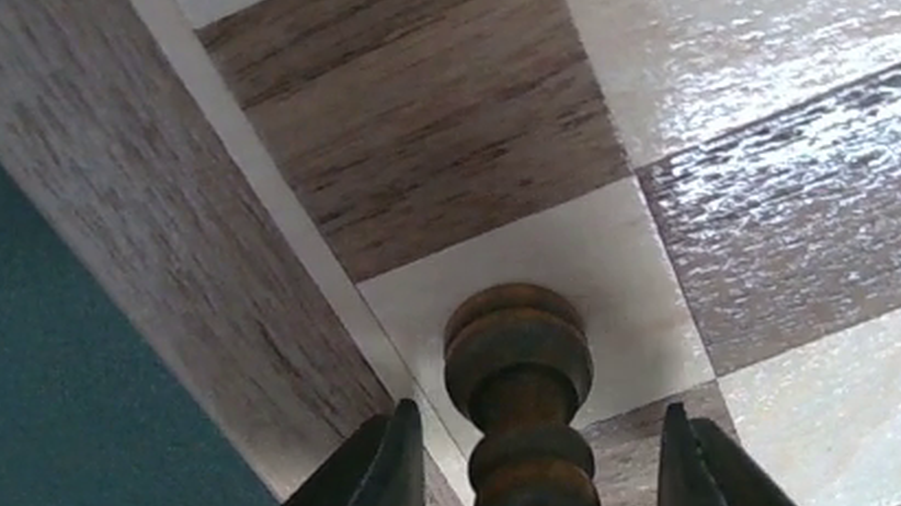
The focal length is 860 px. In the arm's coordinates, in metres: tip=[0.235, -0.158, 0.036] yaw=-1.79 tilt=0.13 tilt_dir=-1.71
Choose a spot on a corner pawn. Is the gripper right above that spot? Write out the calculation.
Corner pawn: at (527, 432)
Where the gripper would land: (539, 434)
Offset right in the image ≈ -0.004 m
Offset up in the image ≈ 0.017 m
Image right, in the arm's axes = (cos(yaw), sin(yaw)) = (cos(-1.79), sin(-1.79)) = (-0.217, -0.976)
Image up, in the arm's axes = (-sin(yaw), cos(yaw)) = (0.976, -0.217)
Move = offset right · image right + offset up · image up = -0.004 · (-0.217, -0.976) + 0.017 · (0.976, -0.217) = (0.017, 0.000) m
Target = tip + move = (0.235, -0.158) + (0.017, 0.000) = (0.252, -0.158) m
Length of the move = √(0.017² + 0.000²) = 0.017 m
Lined up (within 0.02 m)? 0.017 < 0.02, so yes
